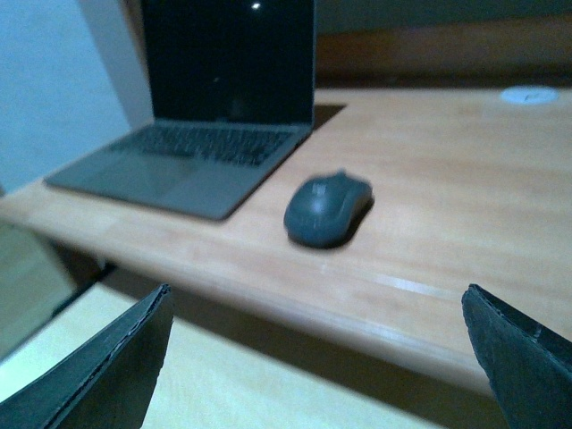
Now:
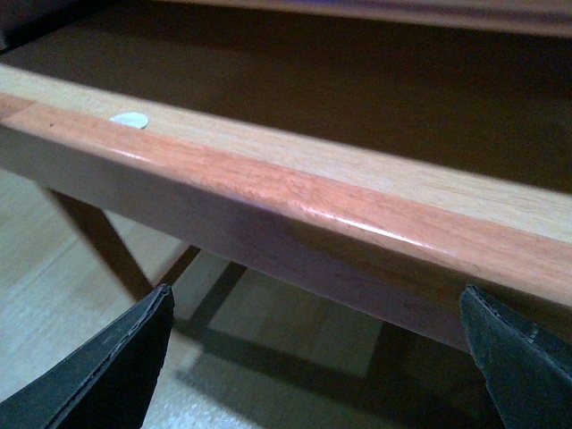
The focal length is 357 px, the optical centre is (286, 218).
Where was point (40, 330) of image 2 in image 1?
out of view
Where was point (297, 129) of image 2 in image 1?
[291, 363]
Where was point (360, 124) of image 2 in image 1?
[330, 360]
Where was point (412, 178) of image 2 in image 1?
[355, 412]
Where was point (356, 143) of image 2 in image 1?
[326, 378]
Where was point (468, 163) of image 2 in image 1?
[390, 399]
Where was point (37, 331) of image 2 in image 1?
out of view
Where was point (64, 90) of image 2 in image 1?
hidden
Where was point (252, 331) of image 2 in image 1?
out of view
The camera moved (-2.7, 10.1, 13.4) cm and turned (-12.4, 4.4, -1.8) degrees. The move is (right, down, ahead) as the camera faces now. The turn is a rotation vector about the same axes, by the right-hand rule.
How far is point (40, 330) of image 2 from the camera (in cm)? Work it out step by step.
Same point in image 1: out of view, so can't triangulate
Estimated depth: about 87.7 cm
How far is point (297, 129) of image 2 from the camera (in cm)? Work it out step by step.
Same point in image 1: (291, 363)
Lens distortion: small
Corrected for the turn = (291, 363) rotated by (12.4, -4.4, 1.8) degrees = (261, 279)
Shift in y = 279 - 129 = 150 px
Pixels from centre = 279 - 218 = 61 px
Depth = (focal length * move down - pixels from centre * move ahead) / shift = (357 * 10.1 - 61 * 13.4) / 150 = (3605.7 - 817.4) / 150 = 2788.3 / 150 = 18.6 cm
